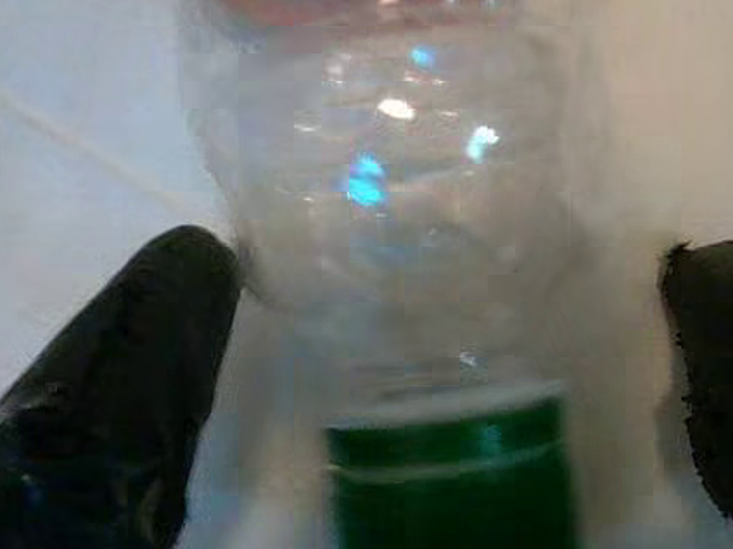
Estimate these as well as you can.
- Let me know the depth of the green cap near (450, 515). In cm, please. Number only.
= 8.3
- What is the distance between the camera and pixel (552, 473) in cm? Number only.
= 8.7
- Pixel (398, 342) is how far from the camera in cm? Number only.
= 9.4
- Pixel (398, 342) is how far from the green cap near (450, 515) in cm? Number only.
= 2.3
- What's the camera's distance to pixel (398, 258) in cm? Number only.
= 8.9
